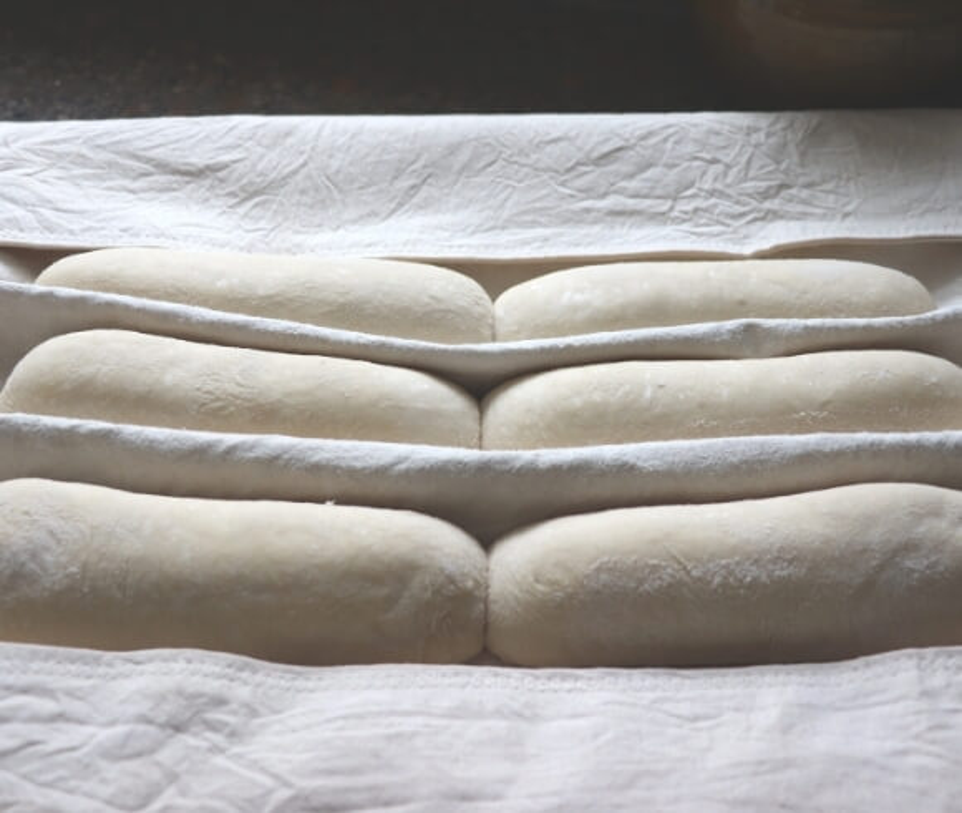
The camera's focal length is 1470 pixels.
How long is the shaped dough roll at <296, 289>, measured along its longest visible side? Spell it out.
twenty centimetres
